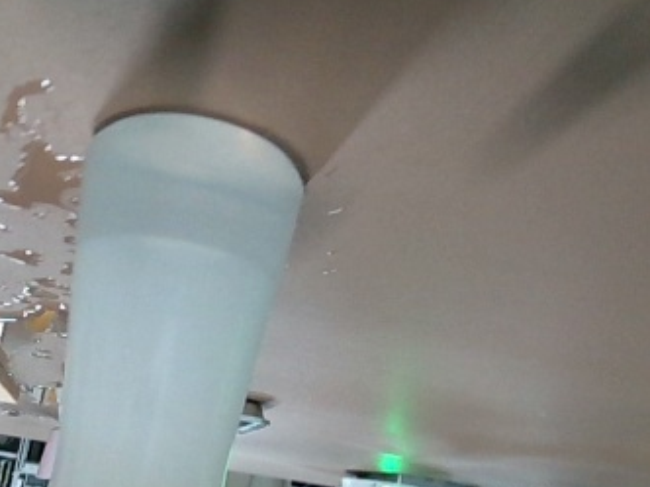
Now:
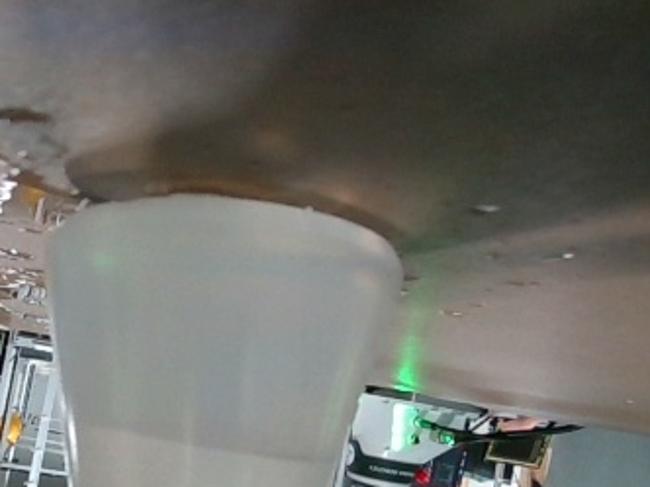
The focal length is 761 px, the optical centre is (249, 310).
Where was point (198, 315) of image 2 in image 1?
[120, 178]
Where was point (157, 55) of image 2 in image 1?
[90, 34]
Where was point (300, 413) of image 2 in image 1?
[174, 230]
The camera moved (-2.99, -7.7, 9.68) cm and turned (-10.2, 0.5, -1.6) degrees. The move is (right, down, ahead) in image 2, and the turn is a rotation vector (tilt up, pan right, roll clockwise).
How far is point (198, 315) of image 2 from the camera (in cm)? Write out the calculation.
Match in image 1: (120, 178)
Lens distortion: small
Corrected for the turn = (120, 178) rotated by (10.2, -0.5, 1.6) degrees = (112, 28)
Disparity in y = 28 - 315 = -287 px
Pixels from centre = 28 - 310 = -282 px
Depth = (focal length * move down - pixels from centre * move ahead) / disparity = (761 * (-7.7) - (-282) * 9.68) / (-287) = (-5859.7 - (-2729.76)) / (-287) = -3129.94 / (-287) = 10.9 cm
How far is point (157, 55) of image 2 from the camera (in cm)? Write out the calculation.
Match in image 1: (90, 34)
Lens distortion: small
Corrected for the turn = (90, 34) rotated by (10.2, -0.5, 1.6) degrees = (79, -138)
Disparity in y = -138 - 55 = -193 px
Pixels from centre = -138 - 310 = -448 px
Depth = (focal length * move down - pixels from centre * move ahead) / disparity = (761 * (-7.7) - (-448) * 9.68) / (-193) = (-5859.7 - (-4336.64)) / (-193) = -1523.06 / (-193) = 7.9 cm
